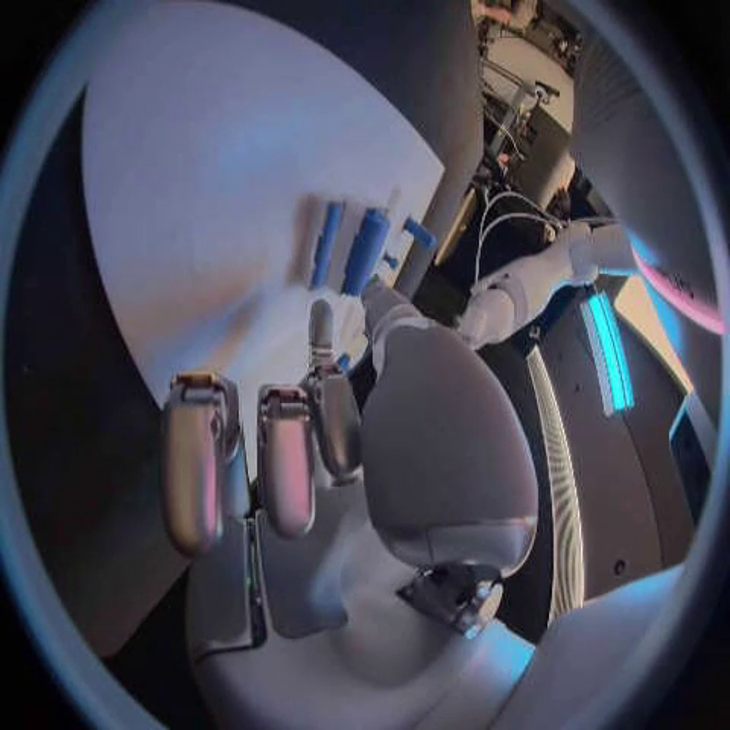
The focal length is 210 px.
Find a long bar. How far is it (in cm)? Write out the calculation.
Pixel: (365, 253)
Opposite edges: (352, 247), (381, 258)
Size in pixels = √((381 - 352)² + (258 - 247)²) = 31 px
True size ≈ 2.4 cm
Depth = focal length · true size / size in pixels = 210 · 2.4 / 31 = 16.3 cm
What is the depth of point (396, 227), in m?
0.228
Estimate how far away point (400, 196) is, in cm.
19.9
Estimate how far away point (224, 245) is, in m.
0.078
